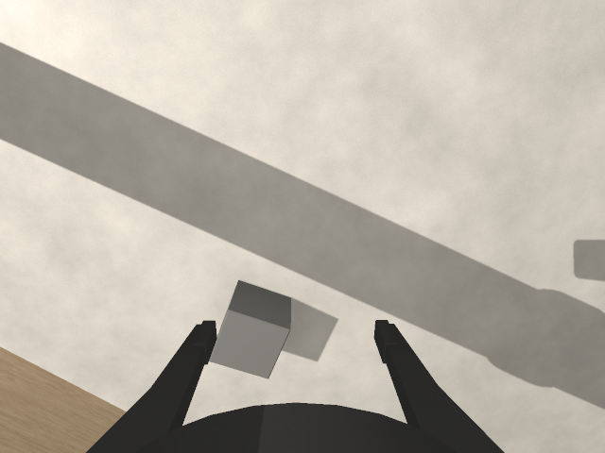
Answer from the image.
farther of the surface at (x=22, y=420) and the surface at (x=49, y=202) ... the surface at (x=22, y=420)
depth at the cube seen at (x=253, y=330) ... 245 millimeters
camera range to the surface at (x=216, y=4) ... 223 millimeters
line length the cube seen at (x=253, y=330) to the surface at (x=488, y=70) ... 256 millimeters
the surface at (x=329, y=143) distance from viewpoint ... 253 millimeters
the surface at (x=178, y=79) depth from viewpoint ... 236 millimeters
